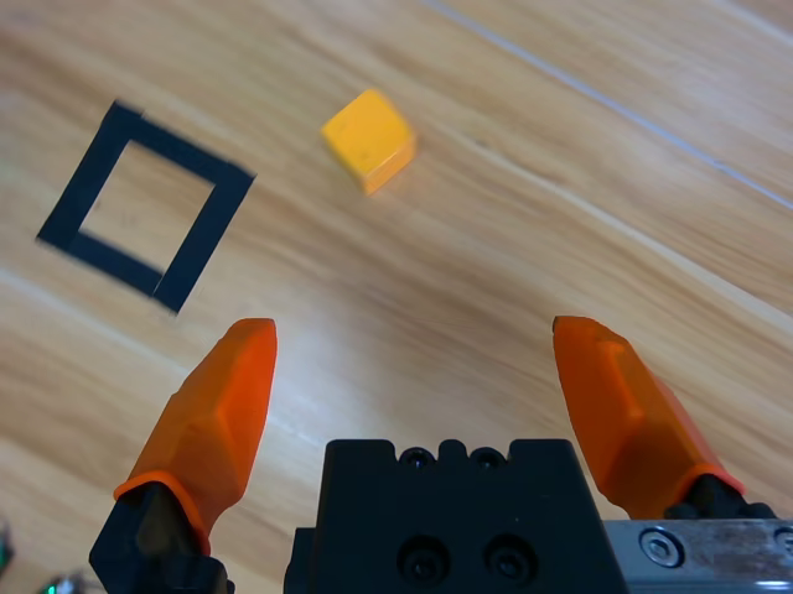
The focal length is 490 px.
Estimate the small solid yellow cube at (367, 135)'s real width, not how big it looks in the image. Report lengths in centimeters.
about 4.1 cm
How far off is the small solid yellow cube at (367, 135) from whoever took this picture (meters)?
about 0.273 m
